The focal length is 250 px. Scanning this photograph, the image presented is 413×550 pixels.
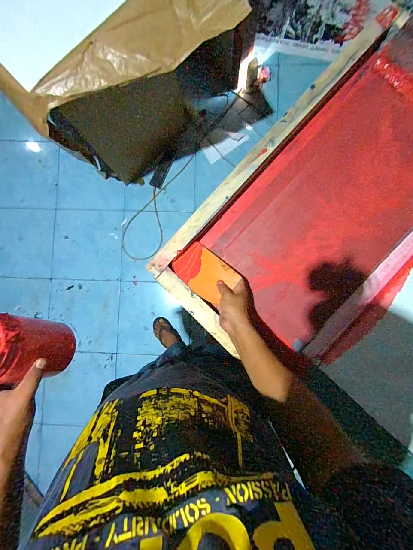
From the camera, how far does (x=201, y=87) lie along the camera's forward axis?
4.187ft

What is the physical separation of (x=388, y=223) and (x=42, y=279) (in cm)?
155.7

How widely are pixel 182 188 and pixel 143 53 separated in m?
0.72

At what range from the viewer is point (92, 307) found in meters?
1.37

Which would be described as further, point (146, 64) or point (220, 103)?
point (220, 103)

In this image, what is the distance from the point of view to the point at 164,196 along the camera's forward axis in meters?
1.36

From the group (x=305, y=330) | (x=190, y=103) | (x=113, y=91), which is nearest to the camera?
(x=305, y=330)

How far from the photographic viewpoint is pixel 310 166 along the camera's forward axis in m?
0.60

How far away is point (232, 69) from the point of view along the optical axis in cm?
126.3

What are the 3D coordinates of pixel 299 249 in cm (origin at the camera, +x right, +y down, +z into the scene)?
(22.5, -6.2, 59.1)

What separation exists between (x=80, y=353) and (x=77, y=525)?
1323 millimetres

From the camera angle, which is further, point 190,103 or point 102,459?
point 190,103

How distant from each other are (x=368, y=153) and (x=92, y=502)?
2.638 ft

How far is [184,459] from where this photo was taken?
222 mm

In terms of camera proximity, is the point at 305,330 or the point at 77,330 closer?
the point at 305,330

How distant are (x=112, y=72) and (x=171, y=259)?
551 mm

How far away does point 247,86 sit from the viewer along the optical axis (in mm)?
1309

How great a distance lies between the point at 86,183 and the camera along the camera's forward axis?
1355 millimetres

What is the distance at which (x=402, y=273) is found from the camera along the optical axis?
56.3cm

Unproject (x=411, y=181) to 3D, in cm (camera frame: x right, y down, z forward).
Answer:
(48.7, -22.2, 58.3)

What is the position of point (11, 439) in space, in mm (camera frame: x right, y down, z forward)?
(-246, 208, 310)

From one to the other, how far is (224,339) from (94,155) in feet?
4.07

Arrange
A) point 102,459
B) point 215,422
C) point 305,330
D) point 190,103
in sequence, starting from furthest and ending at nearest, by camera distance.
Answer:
1. point 190,103
2. point 305,330
3. point 215,422
4. point 102,459
